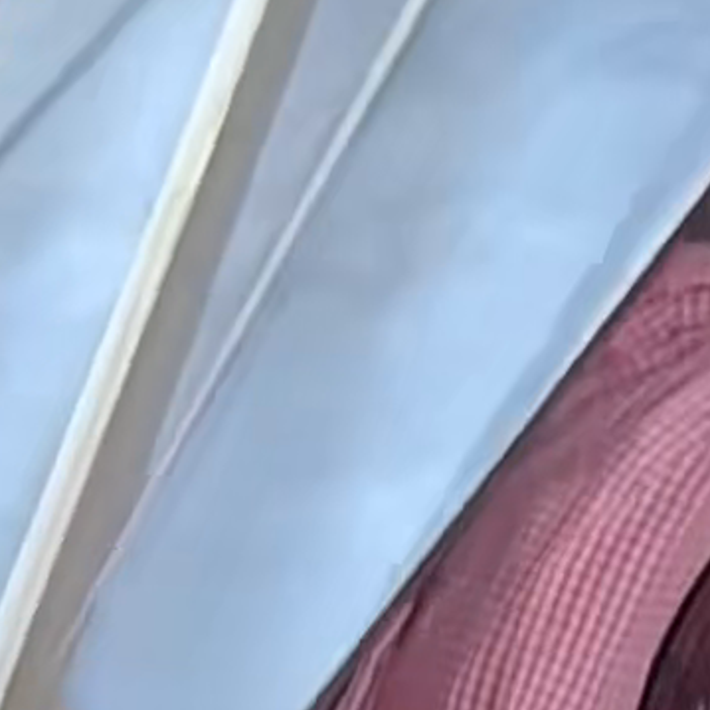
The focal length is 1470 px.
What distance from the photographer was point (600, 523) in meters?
0.40

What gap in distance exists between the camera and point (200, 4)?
424mm

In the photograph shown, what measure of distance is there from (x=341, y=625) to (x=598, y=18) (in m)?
0.19

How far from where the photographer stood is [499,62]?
1.403ft

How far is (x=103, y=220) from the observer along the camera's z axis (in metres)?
0.41

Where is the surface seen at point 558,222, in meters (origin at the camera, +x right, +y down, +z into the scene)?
(0.056, -0.036, 0.407)

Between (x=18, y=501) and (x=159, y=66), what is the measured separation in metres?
0.13

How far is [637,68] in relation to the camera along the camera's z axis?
0.43 m

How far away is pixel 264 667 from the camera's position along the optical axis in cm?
37.0

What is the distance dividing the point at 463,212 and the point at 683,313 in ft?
0.33

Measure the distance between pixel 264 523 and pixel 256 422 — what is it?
0.03 meters

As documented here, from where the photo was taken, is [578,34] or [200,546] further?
[578,34]

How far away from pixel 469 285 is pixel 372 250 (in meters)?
0.03

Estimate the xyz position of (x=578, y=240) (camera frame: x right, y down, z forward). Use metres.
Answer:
(0.061, -0.031, 0.406)

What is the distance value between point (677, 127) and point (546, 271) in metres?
0.06

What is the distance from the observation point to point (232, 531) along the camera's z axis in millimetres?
376

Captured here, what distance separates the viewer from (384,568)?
37.7 centimetres

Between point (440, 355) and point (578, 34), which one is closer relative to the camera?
point (440, 355)

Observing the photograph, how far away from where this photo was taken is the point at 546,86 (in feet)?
1.40

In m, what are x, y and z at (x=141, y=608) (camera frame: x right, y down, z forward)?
(-0.054, 0.064, 0.369)
